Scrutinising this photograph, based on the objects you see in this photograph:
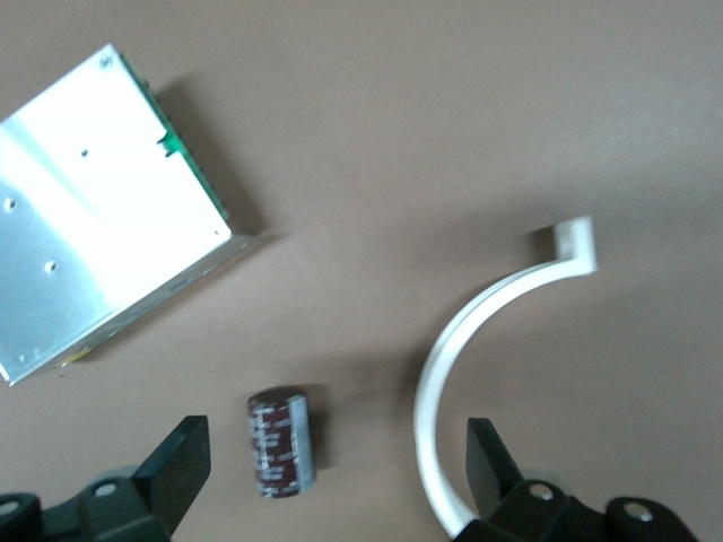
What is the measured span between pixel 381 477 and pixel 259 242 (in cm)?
14.0

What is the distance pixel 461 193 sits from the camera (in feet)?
0.717

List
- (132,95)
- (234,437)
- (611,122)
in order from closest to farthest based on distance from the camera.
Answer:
1. (132,95)
2. (611,122)
3. (234,437)

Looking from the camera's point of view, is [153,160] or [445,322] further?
[445,322]

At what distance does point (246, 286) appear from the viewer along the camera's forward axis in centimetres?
23.0

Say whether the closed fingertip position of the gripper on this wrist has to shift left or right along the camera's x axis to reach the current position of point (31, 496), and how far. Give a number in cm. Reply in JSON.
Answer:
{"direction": "left", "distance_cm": 6.7}

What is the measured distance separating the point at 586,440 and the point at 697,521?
6.9 centimetres

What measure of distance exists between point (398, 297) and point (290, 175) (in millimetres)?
83

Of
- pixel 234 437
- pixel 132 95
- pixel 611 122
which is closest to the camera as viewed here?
pixel 132 95

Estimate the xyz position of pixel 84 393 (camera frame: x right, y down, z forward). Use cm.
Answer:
(-15.6, 6.5, 24.1)

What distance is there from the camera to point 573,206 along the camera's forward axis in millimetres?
215

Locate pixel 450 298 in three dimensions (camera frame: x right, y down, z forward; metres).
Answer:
(0.043, 0.012, 0.223)

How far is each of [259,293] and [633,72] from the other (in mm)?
214

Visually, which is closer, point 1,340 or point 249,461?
point 1,340

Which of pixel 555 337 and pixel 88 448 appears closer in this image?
pixel 555 337

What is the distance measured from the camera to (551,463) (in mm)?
225

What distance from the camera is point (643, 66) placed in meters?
0.208

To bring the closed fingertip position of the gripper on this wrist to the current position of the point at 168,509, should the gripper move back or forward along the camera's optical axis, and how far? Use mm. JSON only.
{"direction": "back", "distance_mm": 45}

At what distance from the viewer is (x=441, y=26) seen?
0.213 metres

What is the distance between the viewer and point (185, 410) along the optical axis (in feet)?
0.780

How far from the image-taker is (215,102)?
223 mm

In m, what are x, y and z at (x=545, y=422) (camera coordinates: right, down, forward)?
(0.093, 0.076, 0.224)

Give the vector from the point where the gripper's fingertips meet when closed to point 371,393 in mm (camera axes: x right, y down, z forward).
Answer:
(13, 0, 66)

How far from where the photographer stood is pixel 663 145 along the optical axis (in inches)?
8.27

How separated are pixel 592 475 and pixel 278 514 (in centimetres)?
16.8

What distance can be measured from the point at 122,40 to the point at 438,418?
0.256m

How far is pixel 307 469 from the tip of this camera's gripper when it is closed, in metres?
0.062
